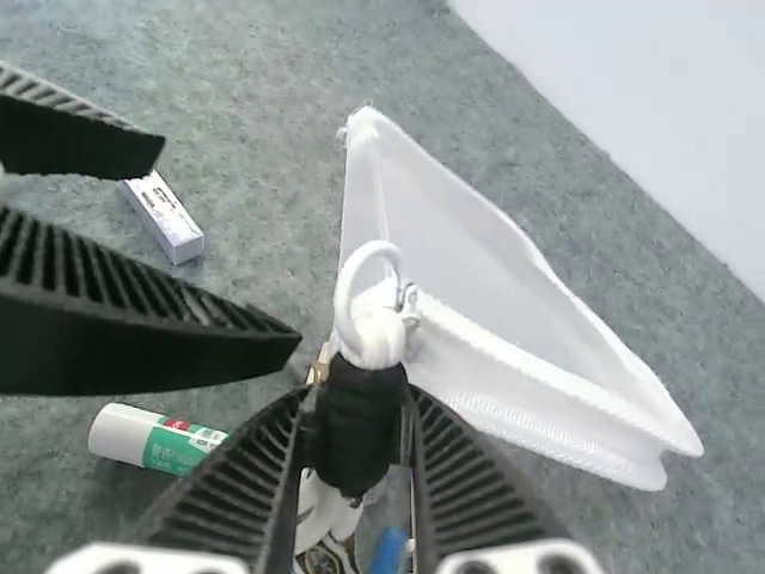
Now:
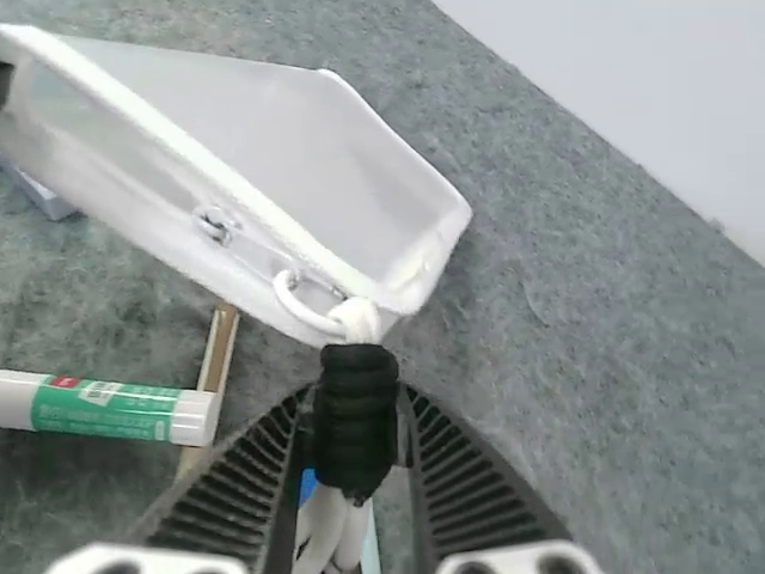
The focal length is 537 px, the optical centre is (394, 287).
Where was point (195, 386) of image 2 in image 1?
hidden
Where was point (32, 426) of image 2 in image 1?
[142, 462]
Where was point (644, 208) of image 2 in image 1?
[728, 310]
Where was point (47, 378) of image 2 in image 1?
[160, 418]
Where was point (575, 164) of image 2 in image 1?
[660, 256]
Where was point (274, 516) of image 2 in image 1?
on the gripper
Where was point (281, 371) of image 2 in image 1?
hidden
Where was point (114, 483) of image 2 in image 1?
hidden
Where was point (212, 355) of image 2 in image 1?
hidden
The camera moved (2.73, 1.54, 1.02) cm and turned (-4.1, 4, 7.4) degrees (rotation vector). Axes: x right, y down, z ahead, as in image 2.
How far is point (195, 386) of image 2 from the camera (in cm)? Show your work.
Match in image 1: hidden, so can't triangulate
Estimated depth ~ 22.5 cm
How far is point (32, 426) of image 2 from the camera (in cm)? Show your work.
Match in image 1: (142, 462)
Lens distortion: small
Corrected for the turn = (142, 462) rotated by (4.1, -4, -7.4) degrees = (124, 459)
Parallax in x = 124 - 32 = 92 px
Pixels from centre = 124 - 394 = -270 px
Depth = (focal length * move right - pixels from centre * move ahead) / parallax = (537 * 2.73 - (-270) * 1.02) / 92 = (1466.01 - (-275.4)) / 92 = 1741.41 / 92 = 18.9 cm
